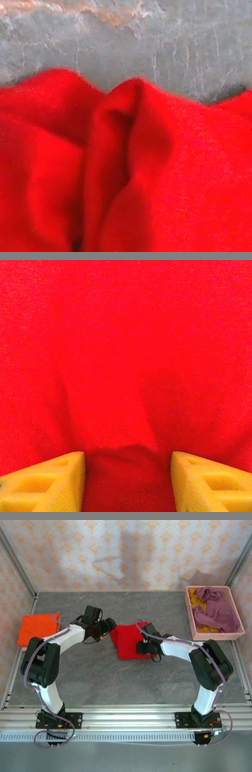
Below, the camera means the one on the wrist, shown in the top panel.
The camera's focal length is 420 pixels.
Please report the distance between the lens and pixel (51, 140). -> 15.0 cm
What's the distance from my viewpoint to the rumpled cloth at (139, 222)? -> 15.1 cm
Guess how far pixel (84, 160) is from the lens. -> 16.0 cm
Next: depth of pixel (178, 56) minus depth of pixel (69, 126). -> 5.4 cm
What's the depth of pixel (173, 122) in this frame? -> 16.2 cm
